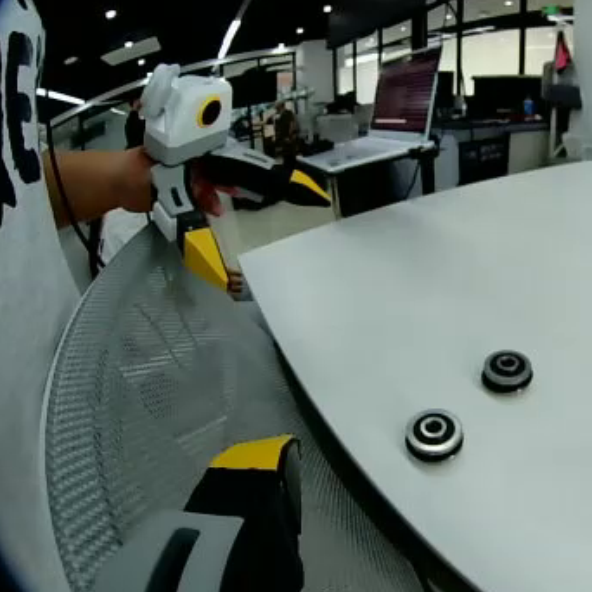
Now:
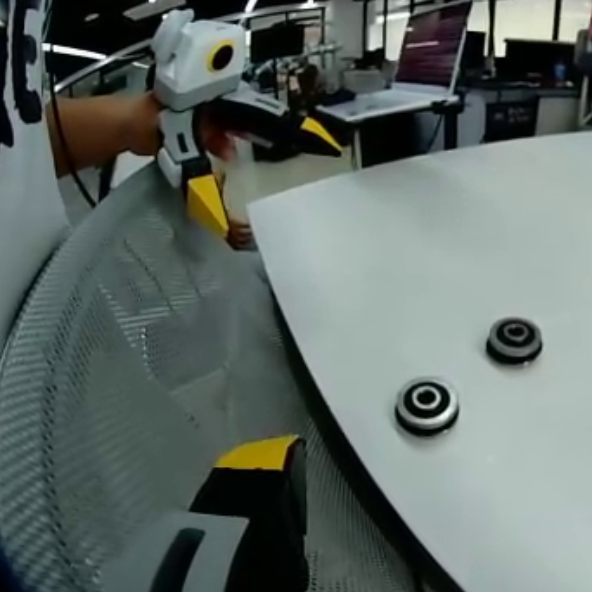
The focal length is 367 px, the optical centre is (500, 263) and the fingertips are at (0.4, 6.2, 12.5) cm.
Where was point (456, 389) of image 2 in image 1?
[459, 418]
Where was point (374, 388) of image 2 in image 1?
[383, 422]
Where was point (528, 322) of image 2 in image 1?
[518, 354]
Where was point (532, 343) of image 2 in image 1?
[523, 372]
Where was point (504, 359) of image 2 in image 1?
[499, 388]
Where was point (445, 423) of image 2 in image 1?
[452, 449]
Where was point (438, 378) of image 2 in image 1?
[442, 409]
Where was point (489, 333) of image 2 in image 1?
[483, 365]
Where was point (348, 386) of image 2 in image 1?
[358, 422]
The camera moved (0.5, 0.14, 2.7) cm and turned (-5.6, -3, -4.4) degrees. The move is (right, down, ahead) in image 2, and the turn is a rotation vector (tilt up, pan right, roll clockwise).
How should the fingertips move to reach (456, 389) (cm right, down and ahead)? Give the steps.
Match in image 1: (459, 418)
Lens distortion: too large to triangulate
Depth by eye ~ 26.1 cm
Right of the camera ~ -3.3 cm
Down from the camera ~ 9.4 cm
Offset = (right, down, depth) - fingertips = (-3.3, 9.4, 26.1) - (0.4, 6.2, 12.5) = (-3.7, 3.2, 13.6) cm
If I closed now, would that point be between the fingertips? no
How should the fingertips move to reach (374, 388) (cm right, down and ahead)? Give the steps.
Match in image 1: (383, 422)
Lens distortion: too large to triangulate
Depth by eye ~ 25.2 cm
Right of the camera ~ -9.4 cm
Down from the camera ~ 9.4 cm
Offset = (right, down, depth) - fingertips = (-9.4, 9.4, 25.2) - (0.4, 6.2, 12.5) = (-9.8, 3.2, 12.7) cm
If I closed now, would that point be between the fingertips? no
